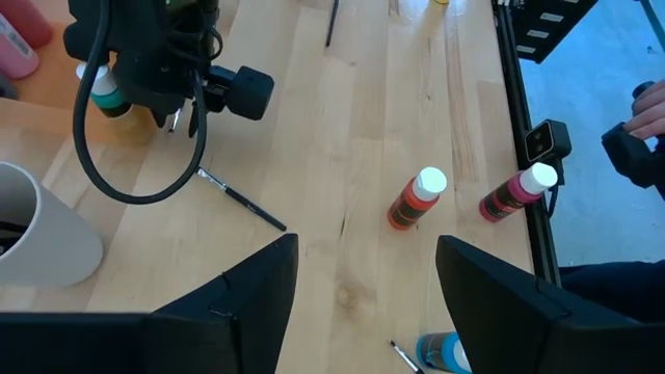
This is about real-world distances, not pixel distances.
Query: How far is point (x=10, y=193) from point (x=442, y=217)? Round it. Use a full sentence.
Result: Point (x=10, y=193) and point (x=442, y=217) are 41 centimeters apart.
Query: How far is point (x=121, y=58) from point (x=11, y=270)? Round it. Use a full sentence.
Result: Point (x=121, y=58) and point (x=11, y=270) are 17 centimeters apart.
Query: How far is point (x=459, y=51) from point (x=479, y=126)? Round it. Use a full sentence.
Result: Point (x=459, y=51) and point (x=479, y=126) are 14 centimeters apart.
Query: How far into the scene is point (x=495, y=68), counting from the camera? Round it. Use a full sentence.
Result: Point (x=495, y=68) lies at roughly 53 centimeters from the camera.
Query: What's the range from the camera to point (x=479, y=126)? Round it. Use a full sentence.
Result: The camera is separated from point (x=479, y=126) by 48 centimeters.
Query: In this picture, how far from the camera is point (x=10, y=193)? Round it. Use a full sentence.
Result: Measured from the camera, point (x=10, y=193) is 26 centimeters away.
